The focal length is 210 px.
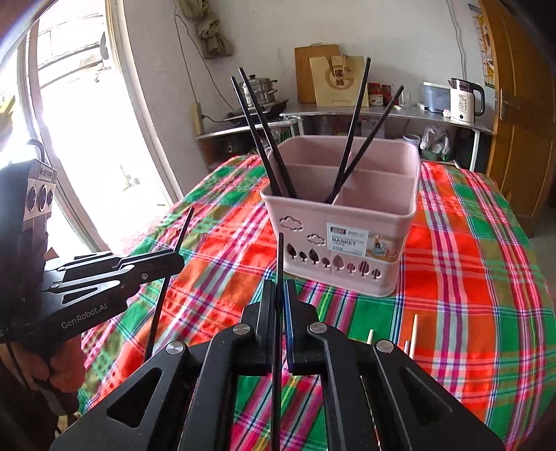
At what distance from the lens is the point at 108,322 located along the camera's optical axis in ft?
0.79

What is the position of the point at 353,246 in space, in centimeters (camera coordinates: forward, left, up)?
(18.8, -7.1, -1.3)

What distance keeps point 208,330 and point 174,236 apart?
0.711 ft

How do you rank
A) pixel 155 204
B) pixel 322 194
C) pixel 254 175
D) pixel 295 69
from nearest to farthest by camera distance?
1. pixel 322 194
2. pixel 254 175
3. pixel 295 69
4. pixel 155 204

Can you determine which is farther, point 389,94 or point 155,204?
point 155,204

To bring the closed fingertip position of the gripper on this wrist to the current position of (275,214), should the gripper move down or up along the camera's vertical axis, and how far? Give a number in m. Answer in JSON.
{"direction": "up", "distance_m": 0.055}

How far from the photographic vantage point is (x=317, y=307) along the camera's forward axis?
0.22 metres

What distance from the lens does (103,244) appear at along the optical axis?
92.4 cm

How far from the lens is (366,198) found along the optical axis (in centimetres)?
19.5

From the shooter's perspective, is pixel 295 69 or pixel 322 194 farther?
pixel 295 69

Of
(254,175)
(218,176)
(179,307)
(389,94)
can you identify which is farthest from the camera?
(389,94)

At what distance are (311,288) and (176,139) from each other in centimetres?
134.8

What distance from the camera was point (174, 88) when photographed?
1031mm

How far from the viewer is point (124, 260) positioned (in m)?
0.14

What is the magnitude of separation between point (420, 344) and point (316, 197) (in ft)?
0.63

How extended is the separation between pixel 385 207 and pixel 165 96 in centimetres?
140.7

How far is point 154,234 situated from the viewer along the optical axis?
396 mm

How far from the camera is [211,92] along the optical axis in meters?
1.30

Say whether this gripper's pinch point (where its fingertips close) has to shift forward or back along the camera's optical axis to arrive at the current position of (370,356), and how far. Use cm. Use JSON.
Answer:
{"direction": "back", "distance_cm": 6.8}

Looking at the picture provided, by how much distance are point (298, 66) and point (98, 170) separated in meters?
3.33

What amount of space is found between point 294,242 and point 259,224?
129 mm

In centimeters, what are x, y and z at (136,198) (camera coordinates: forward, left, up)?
(256.9, 200.4, 48.7)

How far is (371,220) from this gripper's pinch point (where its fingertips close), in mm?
93

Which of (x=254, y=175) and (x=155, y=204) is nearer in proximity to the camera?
(x=254, y=175)

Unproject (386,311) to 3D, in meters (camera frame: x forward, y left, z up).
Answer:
(0.192, -0.115, -0.083)

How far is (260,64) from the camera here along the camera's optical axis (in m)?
1.23

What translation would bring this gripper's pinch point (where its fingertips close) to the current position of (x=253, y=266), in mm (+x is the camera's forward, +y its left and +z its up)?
(149, 32, -8)
